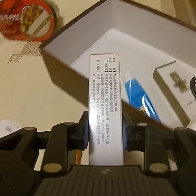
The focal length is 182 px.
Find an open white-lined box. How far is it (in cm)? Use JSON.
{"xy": [72, 39], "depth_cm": 40.5}
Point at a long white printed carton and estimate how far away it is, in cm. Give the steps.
Position in the image: (105, 92)
Edges: (88, 109), (121, 109)
Size in pixels = 121 − 88 = 33 px
Real size ≈ 2.5 cm
Distance from the camera = focal length × real size / size in pixels = 182 × 2.5 / 33 = 13.8 cm
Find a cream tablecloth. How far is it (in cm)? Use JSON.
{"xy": [18, 77], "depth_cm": 42.7}
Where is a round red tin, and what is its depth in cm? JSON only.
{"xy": [26, 17], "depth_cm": 46.3}
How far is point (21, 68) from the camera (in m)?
0.445
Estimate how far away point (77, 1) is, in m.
0.640
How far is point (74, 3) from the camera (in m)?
0.631
